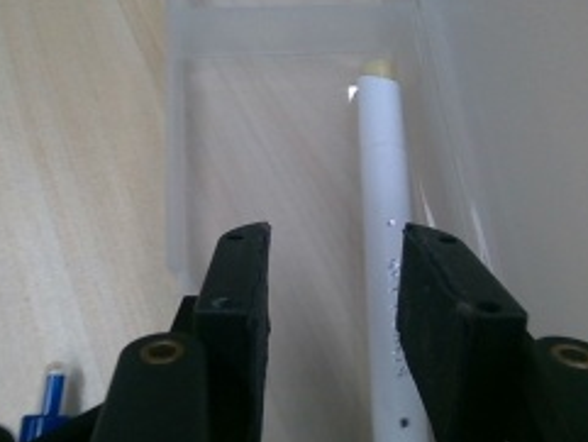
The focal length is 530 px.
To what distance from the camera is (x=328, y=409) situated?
0.427ft

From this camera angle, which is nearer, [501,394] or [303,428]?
[501,394]

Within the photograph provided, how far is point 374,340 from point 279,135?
0.070m

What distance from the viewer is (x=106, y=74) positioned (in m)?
0.159

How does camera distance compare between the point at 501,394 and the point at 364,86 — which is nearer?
the point at 501,394

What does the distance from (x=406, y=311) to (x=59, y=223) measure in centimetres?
9.6

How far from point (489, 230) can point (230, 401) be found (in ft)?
0.334

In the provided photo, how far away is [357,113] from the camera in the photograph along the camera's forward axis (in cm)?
15.1

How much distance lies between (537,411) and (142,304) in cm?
9.9

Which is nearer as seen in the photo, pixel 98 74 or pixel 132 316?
pixel 132 316

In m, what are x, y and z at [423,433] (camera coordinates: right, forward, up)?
(0.024, 0.099, -0.040)

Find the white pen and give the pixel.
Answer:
[389,252]

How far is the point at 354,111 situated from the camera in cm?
16.2

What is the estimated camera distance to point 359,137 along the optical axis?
0.148 meters

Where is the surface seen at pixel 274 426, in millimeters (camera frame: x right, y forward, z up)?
(-5, 127, -50)

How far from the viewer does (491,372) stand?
0.236ft

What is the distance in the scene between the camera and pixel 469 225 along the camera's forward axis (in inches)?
5.95

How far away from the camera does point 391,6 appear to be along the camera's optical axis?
0.581 ft
